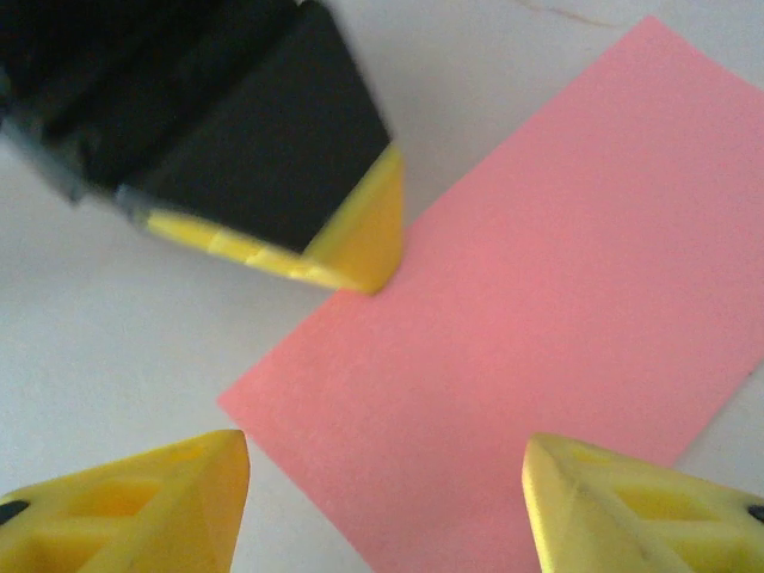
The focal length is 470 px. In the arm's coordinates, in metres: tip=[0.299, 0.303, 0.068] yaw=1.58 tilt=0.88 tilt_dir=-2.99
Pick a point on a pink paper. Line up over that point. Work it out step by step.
Pink paper: pixel (574, 295)
Spot straight below the gripper: (415, 465)
Offset right in the picture ~ 0.053 m
Offset up in the picture ~ 0.052 m
Picture right, in the arm's axes = (cos(yaw), sin(yaw)) = (cos(1.58), sin(1.58)) = (-0.009, 1.000)
Picture up, in the arm's axes = (-sin(yaw), cos(yaw)) = (-1.000, -0.009)
Move = offset right * picture right + offset up * picture up = 0.053 * (-0.009, 1.000) + 0.052 * (-1.000, -0.009) = (-0.052, 0.053) m
Goal = tip + move = (0.299, 0.303) + (-0.052, 0.053) = (0.247, 0.356) m
Distance to move = sqrt((-0.052)**2 + 0.053**2) = 0.074 m
Lined up to begin with (within 0.02 m)? 0.074 >= 0.02, so no
